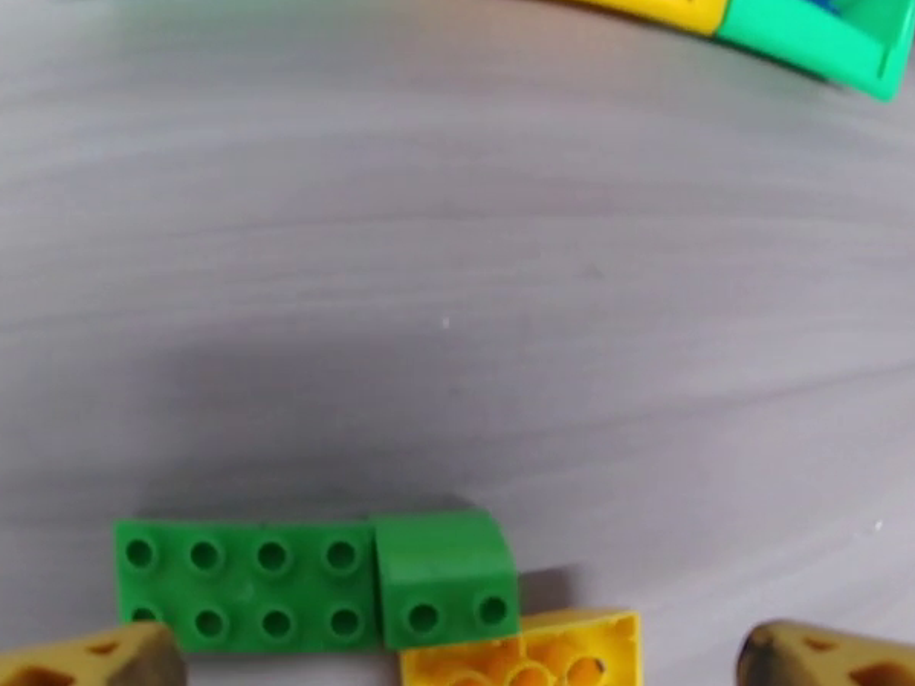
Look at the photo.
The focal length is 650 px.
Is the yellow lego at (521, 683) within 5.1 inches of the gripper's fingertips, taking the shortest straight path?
yes
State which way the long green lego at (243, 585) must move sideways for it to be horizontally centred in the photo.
right
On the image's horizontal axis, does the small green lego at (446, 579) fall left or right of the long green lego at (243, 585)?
right
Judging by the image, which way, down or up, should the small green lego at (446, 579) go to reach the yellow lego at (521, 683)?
down
